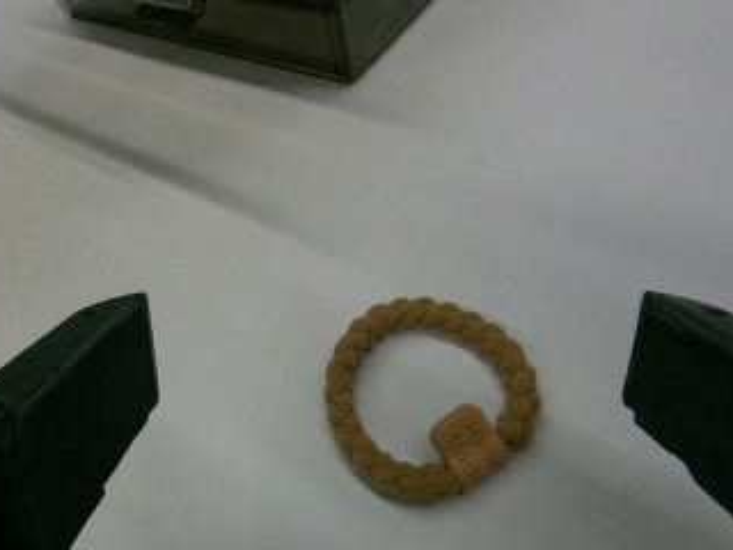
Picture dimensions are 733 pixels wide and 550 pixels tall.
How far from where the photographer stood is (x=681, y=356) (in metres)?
0.080

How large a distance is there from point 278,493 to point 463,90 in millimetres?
173

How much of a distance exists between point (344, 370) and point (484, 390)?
39mm

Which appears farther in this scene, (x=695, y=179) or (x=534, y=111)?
(x=534, y=111)

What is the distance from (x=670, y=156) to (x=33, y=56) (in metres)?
0.350

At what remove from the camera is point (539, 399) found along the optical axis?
0.422ft

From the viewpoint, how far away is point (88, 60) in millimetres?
284

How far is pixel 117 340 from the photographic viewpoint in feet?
0.252

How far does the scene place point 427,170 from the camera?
0.622ft

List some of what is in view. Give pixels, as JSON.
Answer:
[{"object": "hair tie", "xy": [431, 402]}]

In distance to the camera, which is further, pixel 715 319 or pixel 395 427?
pixel 395 427

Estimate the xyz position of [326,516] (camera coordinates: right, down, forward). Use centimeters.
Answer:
(-1.0, 6.1, 12.4)

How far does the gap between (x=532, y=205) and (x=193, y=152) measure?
14.5cm

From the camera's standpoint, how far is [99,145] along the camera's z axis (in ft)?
0.763

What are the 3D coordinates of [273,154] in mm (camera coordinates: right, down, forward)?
(-39, -51, 208)

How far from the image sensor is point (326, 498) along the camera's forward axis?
12.7 cm

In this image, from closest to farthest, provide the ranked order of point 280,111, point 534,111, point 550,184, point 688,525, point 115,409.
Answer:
point 115,409
point 688,525
point 550,184
point 534,111
point 280,111

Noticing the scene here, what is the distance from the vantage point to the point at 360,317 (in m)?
0.149
